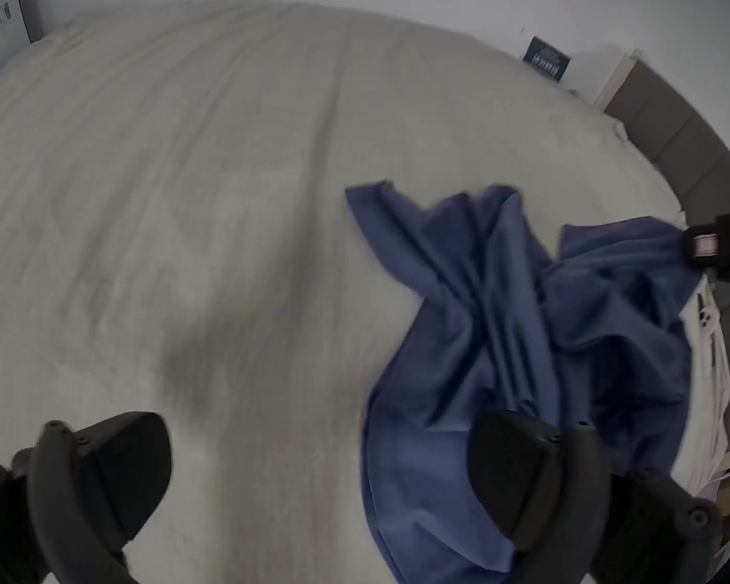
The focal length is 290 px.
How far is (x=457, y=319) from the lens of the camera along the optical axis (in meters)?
0.182

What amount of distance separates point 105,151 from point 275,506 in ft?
0.999

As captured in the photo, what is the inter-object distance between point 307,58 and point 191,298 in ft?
1.158

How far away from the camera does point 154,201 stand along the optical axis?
0.541ft

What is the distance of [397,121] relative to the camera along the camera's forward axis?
0.273 meters

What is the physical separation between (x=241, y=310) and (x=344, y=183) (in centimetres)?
12.5

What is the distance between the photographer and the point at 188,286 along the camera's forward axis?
0.152 meters

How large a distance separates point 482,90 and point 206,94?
0.424 m

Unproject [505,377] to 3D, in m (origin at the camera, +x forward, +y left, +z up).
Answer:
(0.174, -0.092, -0.055)

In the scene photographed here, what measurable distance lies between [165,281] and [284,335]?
81 millimetres

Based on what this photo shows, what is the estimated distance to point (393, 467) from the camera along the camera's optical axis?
145 millimetres

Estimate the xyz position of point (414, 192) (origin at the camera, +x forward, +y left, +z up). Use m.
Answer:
(0.233, -0.043, 0.081)

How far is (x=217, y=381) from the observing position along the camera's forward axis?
5.45 inches

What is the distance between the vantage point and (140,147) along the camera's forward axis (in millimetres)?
179

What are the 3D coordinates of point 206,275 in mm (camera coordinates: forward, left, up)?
(158, 95, 9)

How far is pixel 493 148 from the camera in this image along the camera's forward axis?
30.5cm

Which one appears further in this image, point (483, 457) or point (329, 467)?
point (329, 467)

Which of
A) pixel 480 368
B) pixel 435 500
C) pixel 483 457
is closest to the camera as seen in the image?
pixel 483 457

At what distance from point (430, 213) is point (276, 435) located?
182 millimetres

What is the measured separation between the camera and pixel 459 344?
174 millimetres

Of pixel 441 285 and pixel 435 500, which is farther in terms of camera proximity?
pixel 441 285

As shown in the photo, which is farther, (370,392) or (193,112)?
(193,112)

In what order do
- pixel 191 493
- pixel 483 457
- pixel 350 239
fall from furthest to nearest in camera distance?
pixel 350 239 > pixel 191 493 > pixel 483 457
